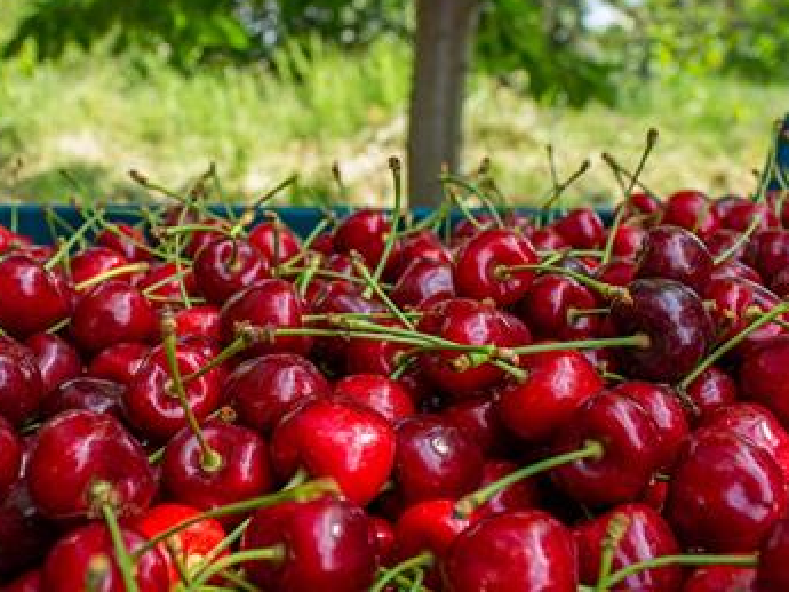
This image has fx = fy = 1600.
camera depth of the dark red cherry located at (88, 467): 325 millimeters
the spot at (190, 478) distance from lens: 335 millimeters
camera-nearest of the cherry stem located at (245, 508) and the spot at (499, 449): The cherry stem located at (245, 508)
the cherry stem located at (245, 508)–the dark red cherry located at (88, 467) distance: 36 millimeters
